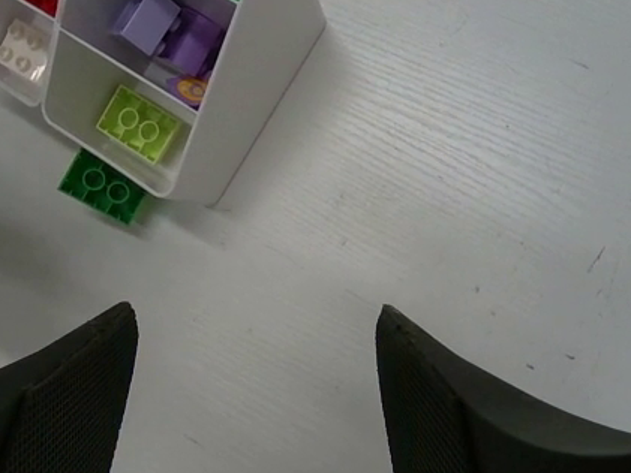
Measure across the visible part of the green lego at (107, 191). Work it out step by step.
True size ≈ 5.0 cm
Edge pixels: (68, 168), (141, 212)
Size in pixels = √((141 - 68)² + (212 - 168)²) = 85 px
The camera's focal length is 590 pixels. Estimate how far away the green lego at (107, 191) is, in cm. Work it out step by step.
Depth = focal length · true size / size in pixels = 590 · 5.0 / 85 = 34.7 cm
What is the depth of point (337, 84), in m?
0.361
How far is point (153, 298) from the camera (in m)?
0.386
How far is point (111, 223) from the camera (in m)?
0.395
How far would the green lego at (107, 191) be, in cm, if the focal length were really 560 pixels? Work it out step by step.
Depth = focal length · true size / size in pixels = 560 · 5.0 / 85 = 32.9 cm
